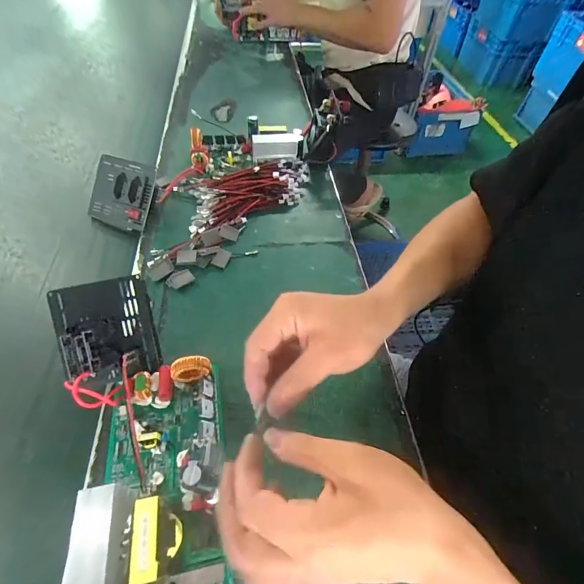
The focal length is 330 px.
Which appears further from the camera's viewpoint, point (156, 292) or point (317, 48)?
point (317, 48)

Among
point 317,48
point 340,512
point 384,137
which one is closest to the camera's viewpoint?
point 340,512

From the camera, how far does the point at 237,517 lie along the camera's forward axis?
19.1 centimetres

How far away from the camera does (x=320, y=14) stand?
0.79 meters

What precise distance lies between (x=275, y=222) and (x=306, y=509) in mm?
359

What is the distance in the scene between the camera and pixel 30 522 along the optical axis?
30.77 inches

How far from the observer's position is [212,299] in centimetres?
39.1

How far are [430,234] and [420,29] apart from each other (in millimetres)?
1543

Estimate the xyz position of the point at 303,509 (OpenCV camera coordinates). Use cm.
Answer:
(0.6, 12.0, 18.0)

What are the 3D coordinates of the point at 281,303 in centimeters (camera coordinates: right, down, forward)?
(-0.8, 0.9, 25.3)

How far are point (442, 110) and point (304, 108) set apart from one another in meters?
1.47

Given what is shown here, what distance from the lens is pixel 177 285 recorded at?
389 mm

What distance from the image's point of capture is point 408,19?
2.950 ft

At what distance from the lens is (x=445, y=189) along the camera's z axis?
1.96m

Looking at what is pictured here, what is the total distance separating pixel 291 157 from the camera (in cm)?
52.0

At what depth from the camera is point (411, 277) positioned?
290 mm

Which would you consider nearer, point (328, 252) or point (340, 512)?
point (340, 512)

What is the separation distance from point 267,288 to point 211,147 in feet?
0.99

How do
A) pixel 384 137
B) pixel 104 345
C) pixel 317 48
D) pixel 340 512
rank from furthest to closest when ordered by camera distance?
pixel 384 137 → pixel 317 48 → pixel 104 345 → pixel 340 512

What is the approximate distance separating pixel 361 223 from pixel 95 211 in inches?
47.27

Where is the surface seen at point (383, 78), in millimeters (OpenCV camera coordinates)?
(275, -641, 977)

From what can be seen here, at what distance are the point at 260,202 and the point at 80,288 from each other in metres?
0.26

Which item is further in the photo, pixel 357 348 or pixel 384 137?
pixel 384 137
